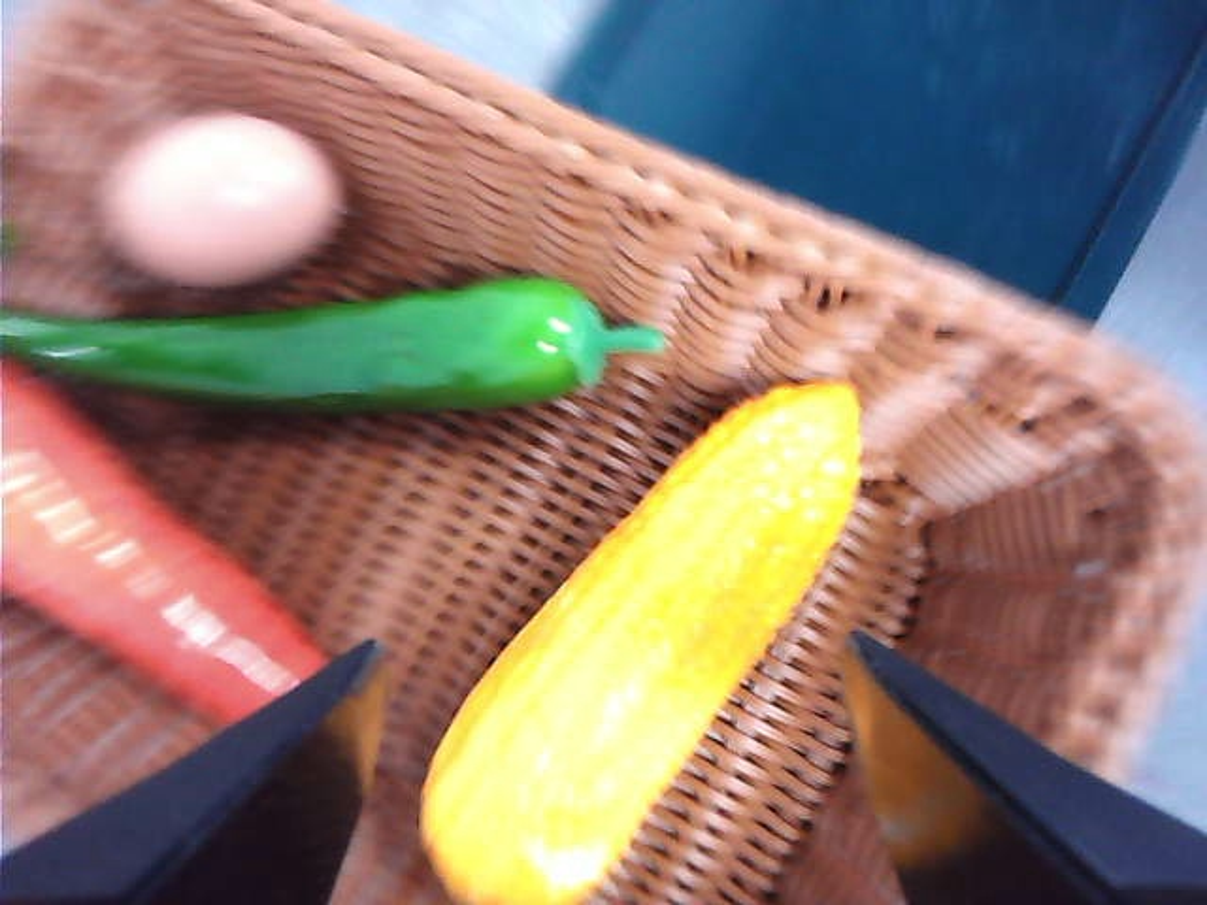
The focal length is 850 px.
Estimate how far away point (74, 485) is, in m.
0.208
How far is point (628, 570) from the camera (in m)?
0.186
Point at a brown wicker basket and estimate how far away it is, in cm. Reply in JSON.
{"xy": [981, 434], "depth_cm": 19.2}
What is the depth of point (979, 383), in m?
0.184
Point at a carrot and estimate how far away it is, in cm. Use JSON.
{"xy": [134, 568], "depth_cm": 20.9}
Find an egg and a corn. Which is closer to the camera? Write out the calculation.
Egg: at (225, 197), depth ≈ 22.3 cm
Corn: at (649, 641), depth ≈ 18.4 cm
Compare the depths: 18.4 < 22.3
Closer: corn
